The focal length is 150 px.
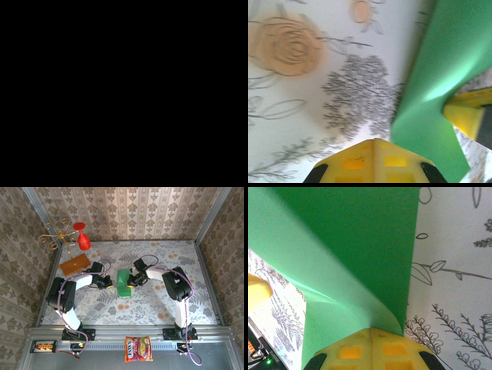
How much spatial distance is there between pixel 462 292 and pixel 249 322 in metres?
0.690

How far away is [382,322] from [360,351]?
0.85 inches

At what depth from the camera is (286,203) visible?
3.29 inches

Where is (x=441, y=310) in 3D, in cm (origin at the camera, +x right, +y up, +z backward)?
(2.8, -1.3, -5.9)

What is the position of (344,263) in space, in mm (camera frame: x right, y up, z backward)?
(-14, 8, -79)

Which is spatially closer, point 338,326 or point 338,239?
point 338,239

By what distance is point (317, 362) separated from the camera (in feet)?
0.182

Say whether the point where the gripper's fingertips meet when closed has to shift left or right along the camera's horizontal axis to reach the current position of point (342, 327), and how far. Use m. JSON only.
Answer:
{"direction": "left", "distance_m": 0.022}

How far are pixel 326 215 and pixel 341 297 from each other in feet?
0.158

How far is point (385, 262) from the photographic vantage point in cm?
6.5

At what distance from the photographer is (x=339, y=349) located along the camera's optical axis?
0.066 meters

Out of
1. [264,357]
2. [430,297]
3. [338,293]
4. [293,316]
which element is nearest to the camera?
[430,297]

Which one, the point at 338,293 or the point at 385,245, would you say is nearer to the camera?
the point at 385,245

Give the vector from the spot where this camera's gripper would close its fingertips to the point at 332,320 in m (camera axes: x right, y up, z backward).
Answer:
(-0.031, 0.002, -0.024)

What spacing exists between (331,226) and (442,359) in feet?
0.266

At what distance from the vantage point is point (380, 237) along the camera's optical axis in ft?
0.202

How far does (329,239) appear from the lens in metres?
0.077

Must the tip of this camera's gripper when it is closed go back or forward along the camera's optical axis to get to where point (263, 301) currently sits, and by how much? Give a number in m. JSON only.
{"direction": "forward", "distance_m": 0.040}

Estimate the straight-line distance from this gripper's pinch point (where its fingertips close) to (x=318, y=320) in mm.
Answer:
64

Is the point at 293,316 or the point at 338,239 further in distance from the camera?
the point at 293,316

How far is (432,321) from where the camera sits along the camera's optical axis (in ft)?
0.208

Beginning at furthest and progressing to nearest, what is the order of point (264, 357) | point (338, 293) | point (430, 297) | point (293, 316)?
point (264, 357)
point (293, 316)
point (338, 293)
point (430, 297)

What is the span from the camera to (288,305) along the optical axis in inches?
7.10

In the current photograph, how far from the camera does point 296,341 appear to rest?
0.701 ft

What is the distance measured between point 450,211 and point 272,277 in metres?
0.200

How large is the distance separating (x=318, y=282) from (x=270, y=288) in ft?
0.219

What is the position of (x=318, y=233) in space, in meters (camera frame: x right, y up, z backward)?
(-0.028, 0.024, -0.080)
